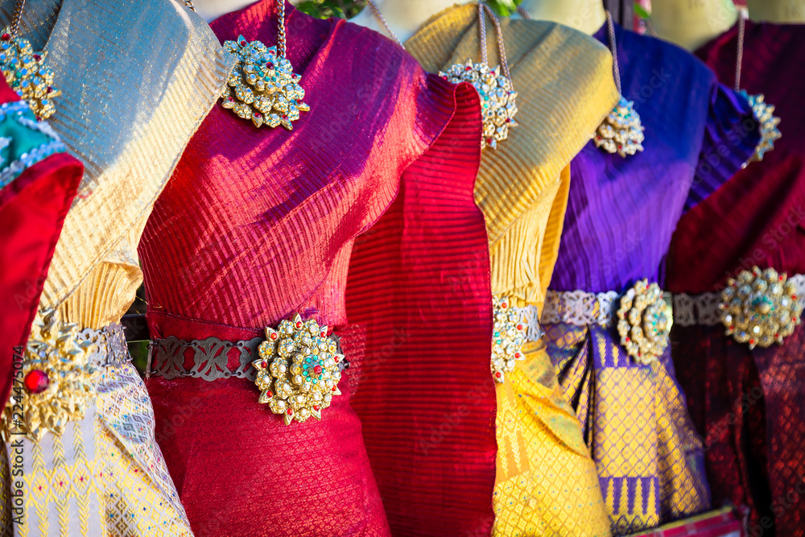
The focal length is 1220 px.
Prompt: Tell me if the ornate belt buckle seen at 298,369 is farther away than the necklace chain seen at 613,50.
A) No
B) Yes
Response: A

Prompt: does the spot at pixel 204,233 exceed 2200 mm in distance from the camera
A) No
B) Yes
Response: A

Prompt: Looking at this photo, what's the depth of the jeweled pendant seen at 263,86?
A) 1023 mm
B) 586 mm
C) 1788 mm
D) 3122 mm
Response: A

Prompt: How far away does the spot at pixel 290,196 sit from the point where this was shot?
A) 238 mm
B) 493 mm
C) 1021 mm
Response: C

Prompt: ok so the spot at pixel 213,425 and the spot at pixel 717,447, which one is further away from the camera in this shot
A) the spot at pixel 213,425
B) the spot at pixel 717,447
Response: B

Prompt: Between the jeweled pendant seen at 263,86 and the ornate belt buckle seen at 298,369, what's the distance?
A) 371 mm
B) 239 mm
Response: B

